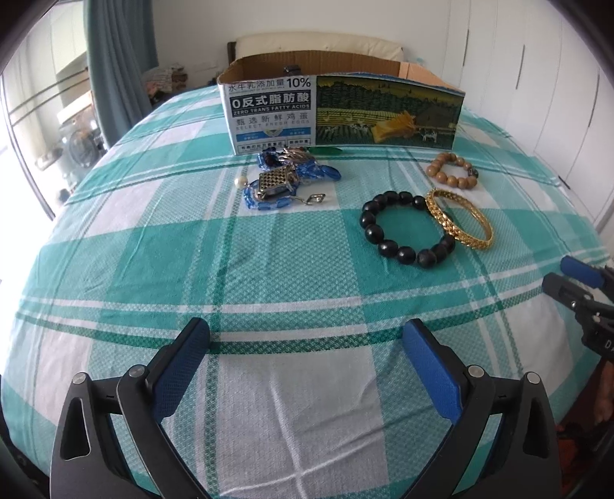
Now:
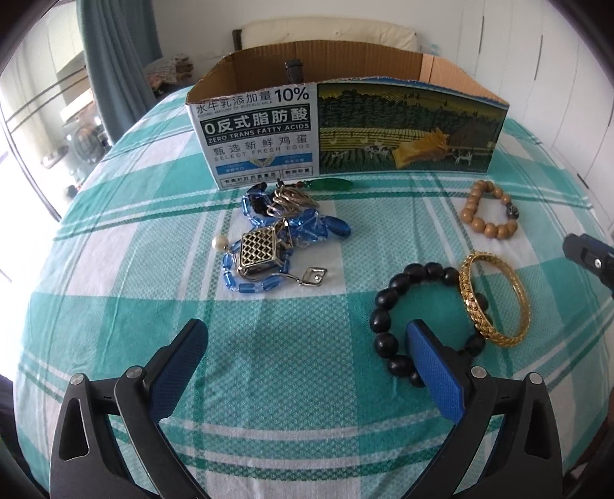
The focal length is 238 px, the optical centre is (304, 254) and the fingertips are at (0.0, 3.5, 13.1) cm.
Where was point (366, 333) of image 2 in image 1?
[358, 232]
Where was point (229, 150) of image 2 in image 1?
[248, 121]
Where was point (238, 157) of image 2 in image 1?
[255, 127]
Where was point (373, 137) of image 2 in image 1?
[356, 117]
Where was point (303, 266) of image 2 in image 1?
[307, 194]
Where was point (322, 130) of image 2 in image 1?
[318, 110]
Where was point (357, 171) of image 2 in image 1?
[344, 143]
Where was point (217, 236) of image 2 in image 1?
[239, 176]
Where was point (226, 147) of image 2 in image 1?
[247, 119]
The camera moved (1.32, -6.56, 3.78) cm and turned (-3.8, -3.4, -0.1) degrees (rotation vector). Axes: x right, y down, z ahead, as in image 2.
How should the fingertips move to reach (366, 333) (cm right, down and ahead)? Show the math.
In image 1: (358, 232)
Lens distortion: small
With the camera's turn undone = (358, 232) rotated by (3.8, 3.4, 0.1) degrees = (374, 216)
Parallax in y = 216 - 333 = -117 px
Pixels from centre = 216 - 254 = -38 px
Depth = (focal length * move down - pixels from centre * move ahead) / parallax = (238 * (-6.56) - (-38) * 3.78) / (-117) = (-1561.28 - (-143.64)) / (-117) = -1417.64 / (-117) = 12.1 cm
Right of the camera ≈ 3.3 cm
Down from the camera ≈ 4.3 cm
Offset = (right, down, depth) - fingertips = (3.3, 4.3, 12.1) - (0.0, 3.5, 13.1) = (3.3, 0.8, -1.0) cm
Between the fingers? maybe
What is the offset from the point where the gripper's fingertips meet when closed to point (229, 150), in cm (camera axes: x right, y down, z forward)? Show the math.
In image 1: (248, 121)
Lens distortion: too large to triangulate
Estimated depth ≈ 15.8 cm
Right of the camera ≈ -5.6 cm
Down from the camera ≈ -7.7 cm
Offset = (right, down, depth) - fingertips = (-5.6, -7.7, 15.8) - (0.0, 3.5, 13.1) = (-5.6, -11.2, 2.7) cm
Between the fingers? no
